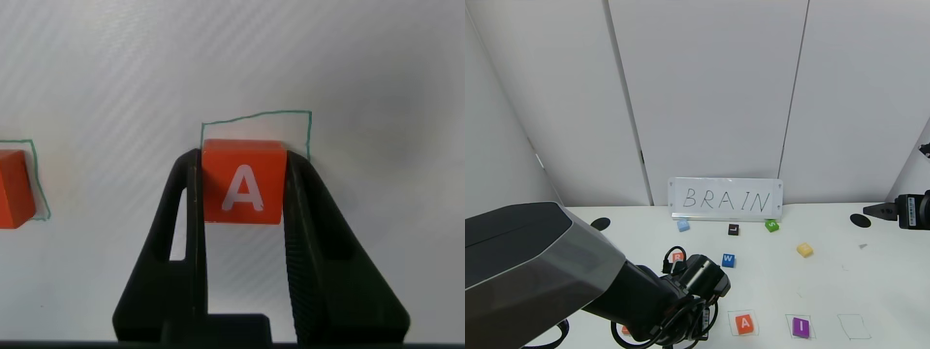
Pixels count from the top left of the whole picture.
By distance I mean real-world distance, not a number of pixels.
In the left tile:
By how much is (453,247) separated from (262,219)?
0.087 meters

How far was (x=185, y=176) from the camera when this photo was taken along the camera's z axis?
11.0 cm

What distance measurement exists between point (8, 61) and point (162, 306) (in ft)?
0.354

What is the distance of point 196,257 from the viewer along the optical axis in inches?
3.13

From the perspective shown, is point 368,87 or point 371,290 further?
point 368,87

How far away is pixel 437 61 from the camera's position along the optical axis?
0.374 ft

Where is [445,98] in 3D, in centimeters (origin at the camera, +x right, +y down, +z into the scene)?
(7.8, -2.8, 11.8)

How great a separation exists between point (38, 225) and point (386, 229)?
0.496 ft

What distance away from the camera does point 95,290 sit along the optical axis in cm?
14.5

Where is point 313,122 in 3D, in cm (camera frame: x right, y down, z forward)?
(3.0, -2.0, 12.0)

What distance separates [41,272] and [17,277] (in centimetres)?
1.3

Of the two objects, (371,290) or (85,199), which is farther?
(85,199)

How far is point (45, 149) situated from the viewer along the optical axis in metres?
0.122

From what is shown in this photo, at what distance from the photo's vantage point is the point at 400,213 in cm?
13.3

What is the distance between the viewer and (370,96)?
4.63 inches

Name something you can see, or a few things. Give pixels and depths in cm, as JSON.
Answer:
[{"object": "block", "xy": [242, 181], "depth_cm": 11.1}]

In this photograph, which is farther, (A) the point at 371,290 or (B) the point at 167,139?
(B) the point at 167,139

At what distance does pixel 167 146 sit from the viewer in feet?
0.402
